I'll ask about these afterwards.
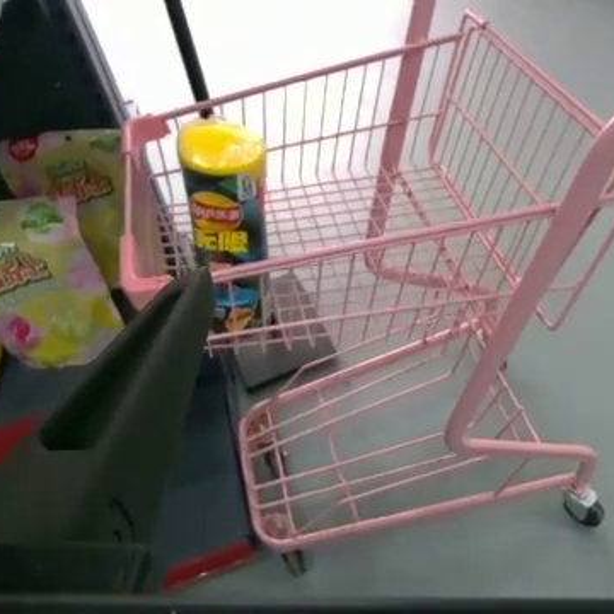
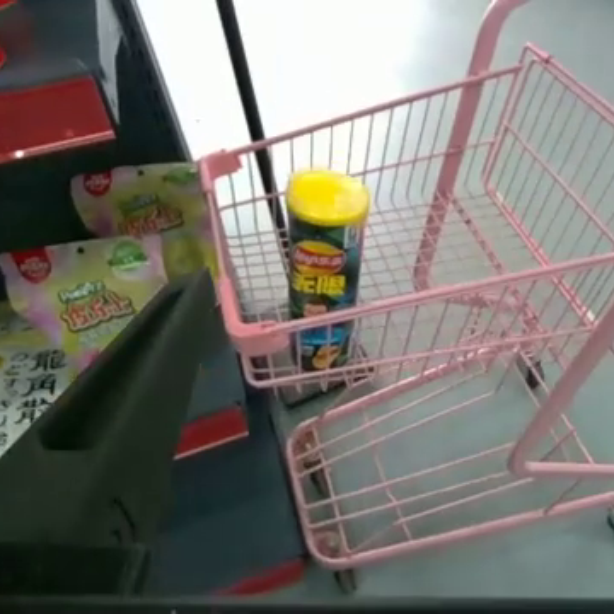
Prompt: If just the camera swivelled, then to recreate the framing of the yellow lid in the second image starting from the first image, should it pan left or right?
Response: Left

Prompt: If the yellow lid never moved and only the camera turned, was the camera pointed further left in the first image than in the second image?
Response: No

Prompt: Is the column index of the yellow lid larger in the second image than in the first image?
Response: Yes

